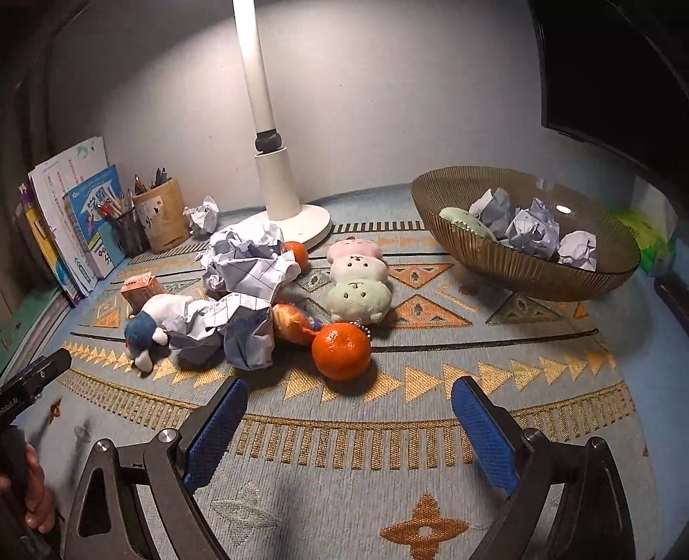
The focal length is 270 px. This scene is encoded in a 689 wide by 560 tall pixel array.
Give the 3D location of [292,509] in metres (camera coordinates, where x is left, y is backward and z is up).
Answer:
(0.031, -0.113, -0.113)

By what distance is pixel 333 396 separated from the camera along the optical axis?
168 millimetres

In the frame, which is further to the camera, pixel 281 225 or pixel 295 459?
pixel 281 225

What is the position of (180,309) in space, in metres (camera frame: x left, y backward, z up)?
(0.130, -0.176, -0.003)

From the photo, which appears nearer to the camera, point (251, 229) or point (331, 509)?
point (331, 509)

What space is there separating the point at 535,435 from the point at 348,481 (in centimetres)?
10.2

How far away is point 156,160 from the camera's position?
361 mm

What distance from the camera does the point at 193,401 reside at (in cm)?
17.1

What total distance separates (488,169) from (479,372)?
1.014 feet

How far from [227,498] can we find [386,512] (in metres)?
0.09

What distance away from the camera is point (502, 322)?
196 millimetres

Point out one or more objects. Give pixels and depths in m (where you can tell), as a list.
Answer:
- green tissue pack [642,233]
- three-face plush [358,284]: 0.203 m
- brown bowl [530,272]: 0.150 m
- small pink box [140,291]: 0.240 m

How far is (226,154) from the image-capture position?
1.206ft

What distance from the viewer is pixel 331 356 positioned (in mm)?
159

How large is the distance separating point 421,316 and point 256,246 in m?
0.15

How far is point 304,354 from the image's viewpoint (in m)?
0.20

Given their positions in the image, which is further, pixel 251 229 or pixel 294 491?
pixel 251 229

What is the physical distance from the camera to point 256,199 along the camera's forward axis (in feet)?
1.39
